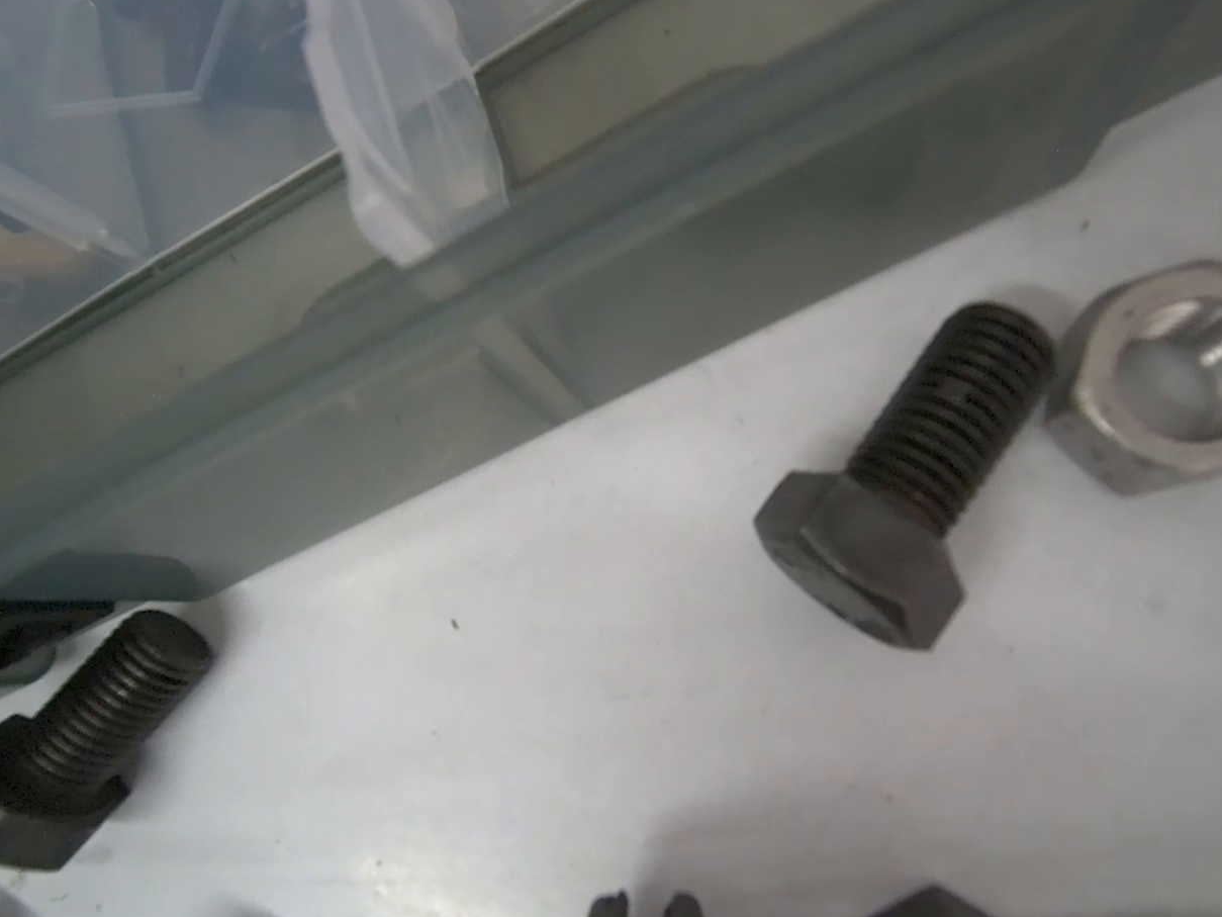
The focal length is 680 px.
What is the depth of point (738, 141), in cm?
6.1
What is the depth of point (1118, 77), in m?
0.07
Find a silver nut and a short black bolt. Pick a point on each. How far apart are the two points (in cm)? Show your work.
Silver nut: at (1191, 355), depth ≈ 8.8 cm
Short black bolt: at (31, 789), depth ≈ 11.2 cm
Difference in the image plane ≈ 18.2 cm
Depth difference = 11.2 - 8.8 = 2.4 cm
Straight-line distance = sqrt(difference in the image plane^2 + depth difference^2) = sqrt(18.2^2 + 2.4^2) = 18.4 cm
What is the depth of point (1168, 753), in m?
0.09
